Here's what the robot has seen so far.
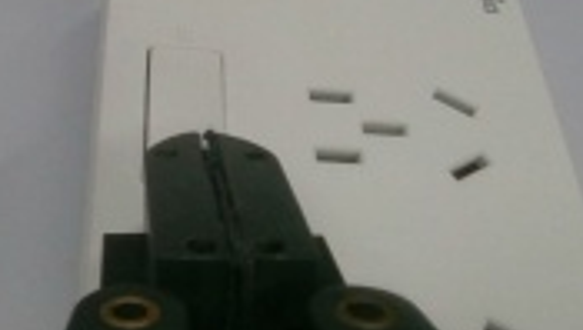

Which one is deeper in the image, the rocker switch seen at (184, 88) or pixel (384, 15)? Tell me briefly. I think pixel (384, 15).
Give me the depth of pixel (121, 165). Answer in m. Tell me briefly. 0.098 meters, roughly.
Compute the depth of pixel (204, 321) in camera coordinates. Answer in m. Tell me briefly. About 0.078 meters.
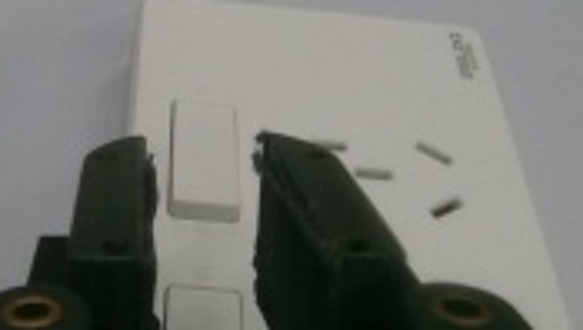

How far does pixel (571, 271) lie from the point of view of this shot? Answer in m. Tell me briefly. It's 0.188 meters away.
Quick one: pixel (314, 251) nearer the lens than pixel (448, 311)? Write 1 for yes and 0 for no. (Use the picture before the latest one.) 1
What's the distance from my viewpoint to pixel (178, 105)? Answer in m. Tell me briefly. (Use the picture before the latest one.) 0.119 meters, roughly.
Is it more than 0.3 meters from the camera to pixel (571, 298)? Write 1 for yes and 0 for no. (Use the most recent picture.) 0
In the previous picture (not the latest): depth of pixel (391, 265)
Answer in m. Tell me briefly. Close to 0.121 meters.
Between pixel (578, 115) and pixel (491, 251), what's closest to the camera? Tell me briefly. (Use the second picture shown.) That's pixel (491, 251).
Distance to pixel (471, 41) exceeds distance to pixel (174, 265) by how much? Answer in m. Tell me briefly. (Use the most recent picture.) Around 0.057 meters, I think.
